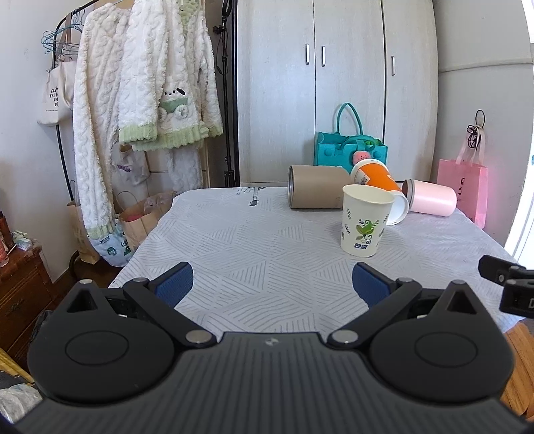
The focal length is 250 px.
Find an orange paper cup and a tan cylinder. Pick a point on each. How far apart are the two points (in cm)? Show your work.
Orange paper cup: at (371, 172), depth ~ 43.8 cm
Tan cylinder: at (312, 186), depth ~ 41.0 cm
Difference across the image ~ 12.3 cm
Depth difference = 43.8 - 41.0 = 2.8 cm
Total distance = sqrt(difference across the image**2 + depth difference**2) = sqrt(12.3**2 + 2.8**2) = 12.6 cm
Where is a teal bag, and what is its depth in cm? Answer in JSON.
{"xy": [334, 150], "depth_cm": 92.7}
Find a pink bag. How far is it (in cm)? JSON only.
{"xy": [466, 178], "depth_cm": 81.9}
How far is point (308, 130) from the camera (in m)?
1.09
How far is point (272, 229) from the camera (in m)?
0.38
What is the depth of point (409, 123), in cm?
108.3
